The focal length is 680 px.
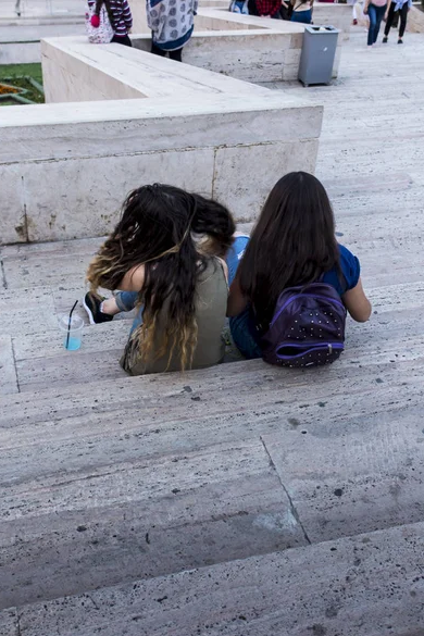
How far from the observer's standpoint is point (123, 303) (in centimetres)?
421

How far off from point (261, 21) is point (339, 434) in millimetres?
10452

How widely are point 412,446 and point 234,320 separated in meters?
1.26

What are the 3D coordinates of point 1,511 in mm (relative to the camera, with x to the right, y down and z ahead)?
(-731, 672, 2380)

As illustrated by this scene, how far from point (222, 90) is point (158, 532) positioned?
459 cm

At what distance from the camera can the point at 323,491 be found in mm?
2519

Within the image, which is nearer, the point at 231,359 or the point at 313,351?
the point at 313,351

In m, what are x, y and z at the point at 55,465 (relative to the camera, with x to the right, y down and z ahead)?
(-0.61, 0.57, 2.66)

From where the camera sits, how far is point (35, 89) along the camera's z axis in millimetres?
14272

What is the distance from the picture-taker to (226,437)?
2824mm

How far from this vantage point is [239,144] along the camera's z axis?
211 inches

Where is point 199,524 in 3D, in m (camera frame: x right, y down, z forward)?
(-0.04, 0.71, 2.35)

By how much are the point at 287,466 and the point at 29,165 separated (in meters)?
3.19

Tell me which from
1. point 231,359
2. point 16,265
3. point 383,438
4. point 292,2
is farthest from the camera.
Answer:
point 292,2

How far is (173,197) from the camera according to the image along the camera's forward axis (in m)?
3.07

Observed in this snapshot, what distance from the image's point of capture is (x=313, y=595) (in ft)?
6.21

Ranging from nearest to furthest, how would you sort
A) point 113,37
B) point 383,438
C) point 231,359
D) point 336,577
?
point 336,577 → point 383,438 → point 231,359 → point 113,37

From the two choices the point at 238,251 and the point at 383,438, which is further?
the point at 238,251

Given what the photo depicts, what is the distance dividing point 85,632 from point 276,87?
382 inches

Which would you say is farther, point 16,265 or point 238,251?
point 16,265

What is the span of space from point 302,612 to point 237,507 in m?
0.63

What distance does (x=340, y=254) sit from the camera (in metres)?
3.29

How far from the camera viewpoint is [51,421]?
2.97m
